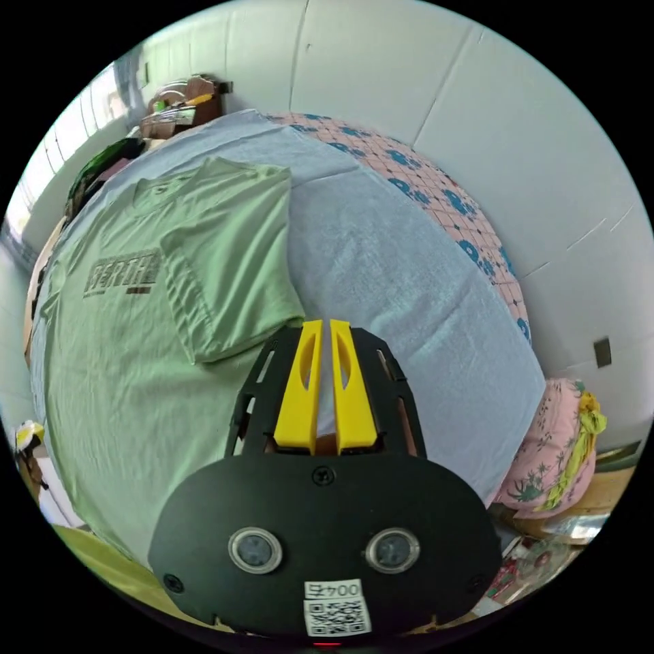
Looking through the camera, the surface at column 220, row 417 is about 154 mm away.
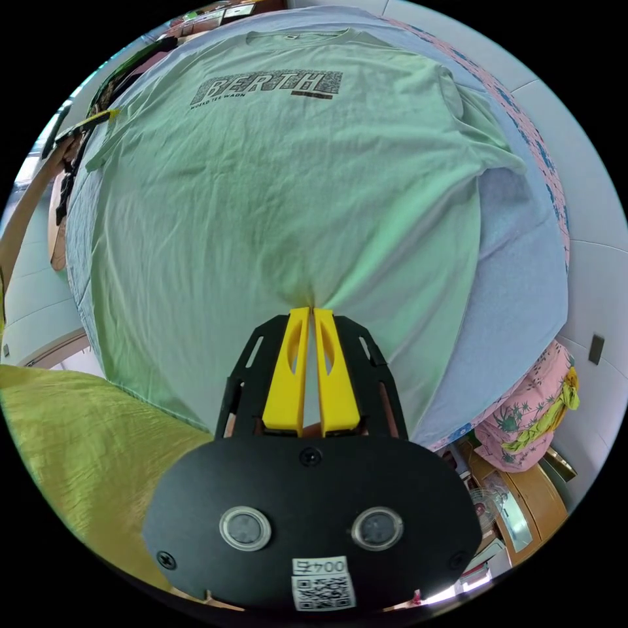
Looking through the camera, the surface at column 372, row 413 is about 61 mm away.
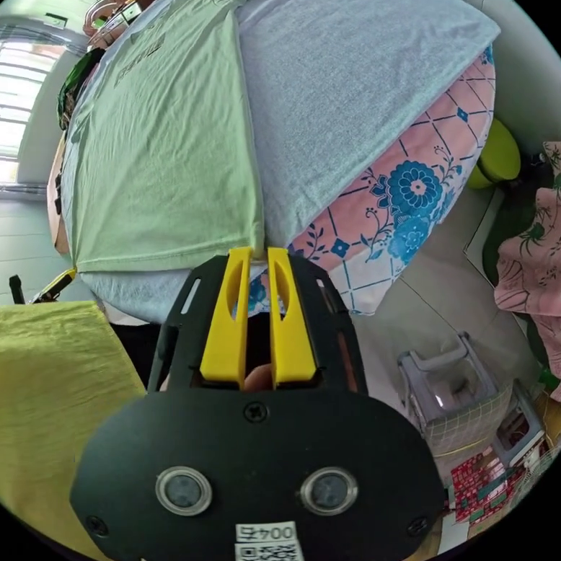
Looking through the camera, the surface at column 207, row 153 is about 197 mm away.
